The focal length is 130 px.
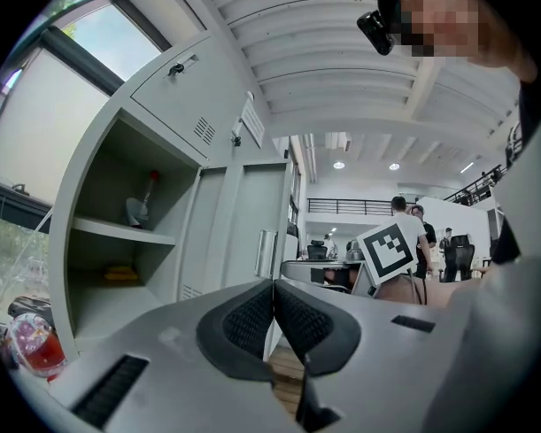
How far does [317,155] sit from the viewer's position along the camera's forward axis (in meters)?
5.222

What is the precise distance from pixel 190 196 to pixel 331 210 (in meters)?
6.493

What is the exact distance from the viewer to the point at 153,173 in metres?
0.418

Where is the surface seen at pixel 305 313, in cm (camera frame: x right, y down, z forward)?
(2.0, 5.7, 6.7)

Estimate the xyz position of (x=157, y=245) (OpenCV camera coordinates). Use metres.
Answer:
(-0.372, 0.097, 0.358)

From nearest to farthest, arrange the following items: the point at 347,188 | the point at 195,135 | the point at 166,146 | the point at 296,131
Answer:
the point at 166,146 < the point at 195,135 < the point at 296,131 < the point at 347,188

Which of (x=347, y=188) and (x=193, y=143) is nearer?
(x=193, y=143)

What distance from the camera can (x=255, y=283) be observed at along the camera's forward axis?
0.097 meters

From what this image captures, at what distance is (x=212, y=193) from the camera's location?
1.063ft

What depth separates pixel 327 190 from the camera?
19.953ft

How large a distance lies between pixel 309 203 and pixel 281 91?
5.533 meters

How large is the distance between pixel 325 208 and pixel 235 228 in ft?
21.202

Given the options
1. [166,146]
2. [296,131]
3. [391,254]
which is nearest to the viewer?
[391,254]

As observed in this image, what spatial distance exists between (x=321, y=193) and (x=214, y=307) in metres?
6.716

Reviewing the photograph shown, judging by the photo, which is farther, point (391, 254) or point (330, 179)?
point (330, 179)

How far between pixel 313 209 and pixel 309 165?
2.118 m

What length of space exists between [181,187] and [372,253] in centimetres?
49.4

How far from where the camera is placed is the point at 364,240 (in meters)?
0.143

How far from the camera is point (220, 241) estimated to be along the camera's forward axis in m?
0.282

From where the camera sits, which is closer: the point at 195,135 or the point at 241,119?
the point at 195,135

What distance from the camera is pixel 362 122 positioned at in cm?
120.4

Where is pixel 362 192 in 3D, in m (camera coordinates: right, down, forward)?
(4.200, -1.083, 5.374)

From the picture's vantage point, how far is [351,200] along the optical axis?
5.613 meters
